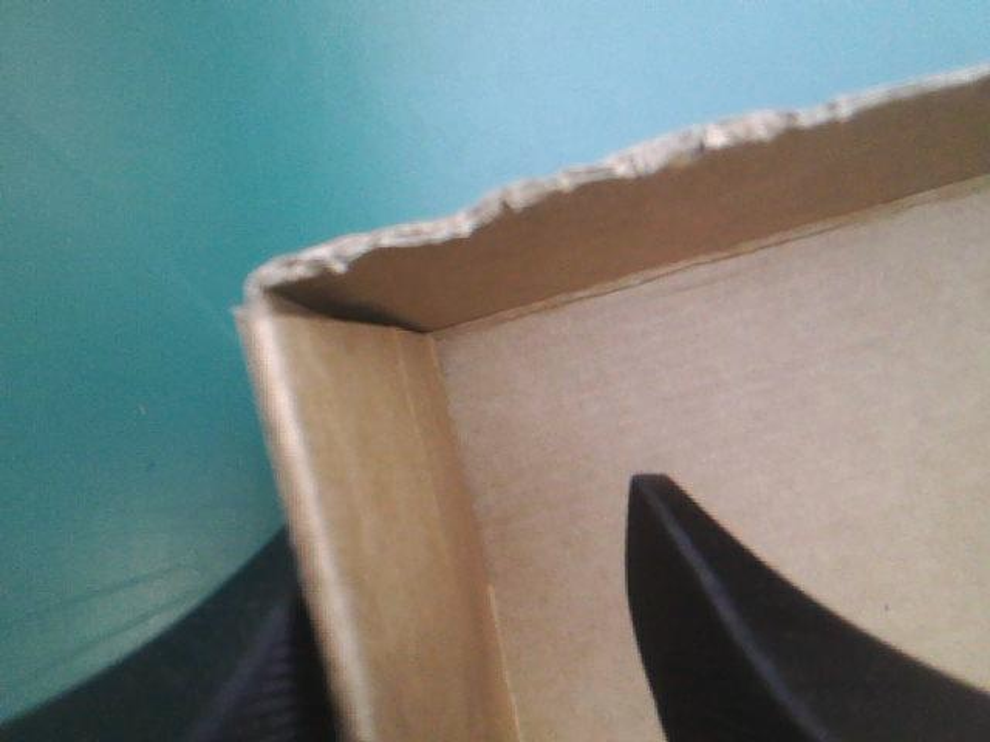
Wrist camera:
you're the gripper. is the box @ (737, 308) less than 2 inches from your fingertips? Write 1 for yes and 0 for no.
0

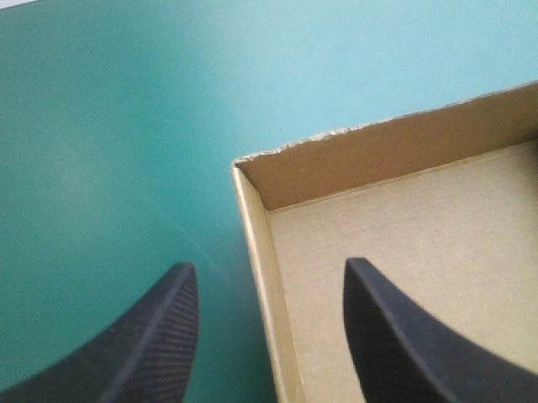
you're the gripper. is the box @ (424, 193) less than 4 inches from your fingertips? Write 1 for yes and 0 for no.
0

